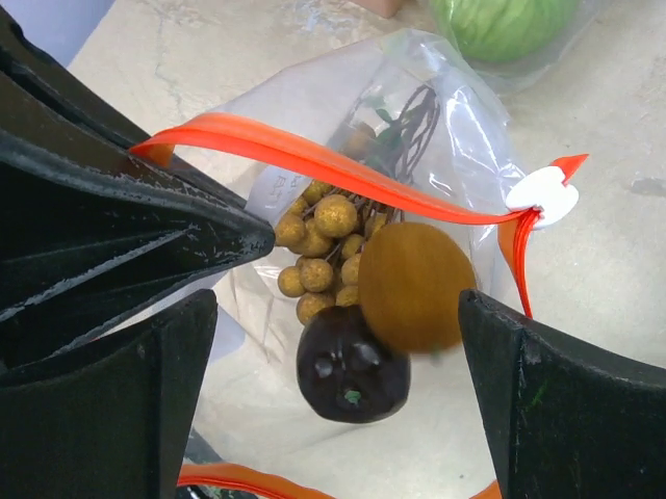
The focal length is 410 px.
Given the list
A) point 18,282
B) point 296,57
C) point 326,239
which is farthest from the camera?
point 296,57

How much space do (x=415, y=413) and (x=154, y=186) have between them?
273 millimetres

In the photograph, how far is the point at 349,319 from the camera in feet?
0.70

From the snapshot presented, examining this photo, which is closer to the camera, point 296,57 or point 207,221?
point 207,221

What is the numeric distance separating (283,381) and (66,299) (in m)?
0.25

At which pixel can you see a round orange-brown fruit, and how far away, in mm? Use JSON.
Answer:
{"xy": [416, 286], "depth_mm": 182}

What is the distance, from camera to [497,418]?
0.11 meters

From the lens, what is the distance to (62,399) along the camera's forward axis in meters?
0.07

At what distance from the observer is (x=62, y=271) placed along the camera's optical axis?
0.306 ft

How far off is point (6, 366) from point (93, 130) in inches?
2.39

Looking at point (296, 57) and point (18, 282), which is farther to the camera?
point (296, 57)

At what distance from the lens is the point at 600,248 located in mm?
292

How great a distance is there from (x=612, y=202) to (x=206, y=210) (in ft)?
0.98

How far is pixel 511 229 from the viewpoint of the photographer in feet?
0.38

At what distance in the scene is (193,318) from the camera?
0.13 meters

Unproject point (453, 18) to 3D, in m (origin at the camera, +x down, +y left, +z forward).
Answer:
(-0.161, -0.077, 0.275)

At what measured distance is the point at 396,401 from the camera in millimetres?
207

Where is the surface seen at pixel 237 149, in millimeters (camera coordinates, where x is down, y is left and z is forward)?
(-24, 24, 94)
